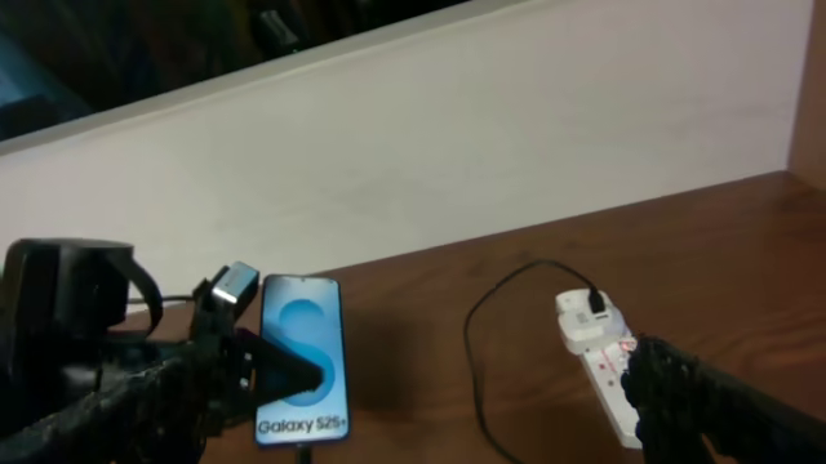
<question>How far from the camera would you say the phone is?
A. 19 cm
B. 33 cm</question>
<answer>B. 33 cm</answer>
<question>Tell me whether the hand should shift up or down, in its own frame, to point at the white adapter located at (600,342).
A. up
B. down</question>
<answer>B. down</answer>
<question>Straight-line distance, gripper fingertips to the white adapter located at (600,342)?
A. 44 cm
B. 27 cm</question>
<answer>A. 44 cm</answer>
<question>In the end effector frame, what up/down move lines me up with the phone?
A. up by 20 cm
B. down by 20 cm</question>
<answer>B. down by 20 cm</answer>
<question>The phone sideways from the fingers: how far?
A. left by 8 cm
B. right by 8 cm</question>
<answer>A. left by 8 cm</answer>
